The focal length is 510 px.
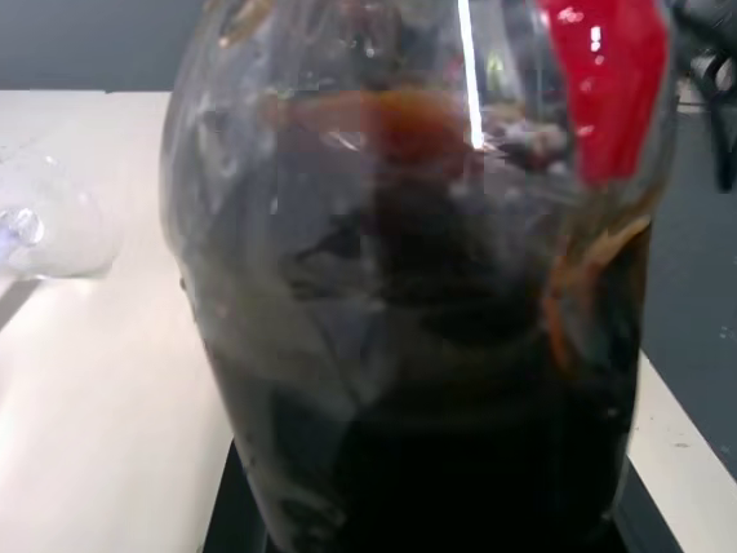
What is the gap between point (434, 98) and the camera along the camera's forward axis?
123 mm

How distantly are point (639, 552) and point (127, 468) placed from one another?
0.510ft

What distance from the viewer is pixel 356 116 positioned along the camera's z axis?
0.402ft

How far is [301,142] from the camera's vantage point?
123mm

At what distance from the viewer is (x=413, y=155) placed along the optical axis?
0.122m

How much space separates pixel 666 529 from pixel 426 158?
0.285 feet

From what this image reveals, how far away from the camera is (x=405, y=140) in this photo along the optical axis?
12.2 cm

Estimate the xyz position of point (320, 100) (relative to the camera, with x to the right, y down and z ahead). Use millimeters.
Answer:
(-12, -44, 124)

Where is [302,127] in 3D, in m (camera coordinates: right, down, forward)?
(-0.016, -0.037, 0.123)

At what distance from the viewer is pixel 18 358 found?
0.203 meters

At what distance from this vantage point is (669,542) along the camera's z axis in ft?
0.247

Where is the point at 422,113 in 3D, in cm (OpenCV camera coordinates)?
(1.3, -4.0, 12.3)

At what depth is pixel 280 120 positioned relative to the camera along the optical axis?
12.5cm

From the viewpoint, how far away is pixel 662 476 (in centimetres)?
16.7
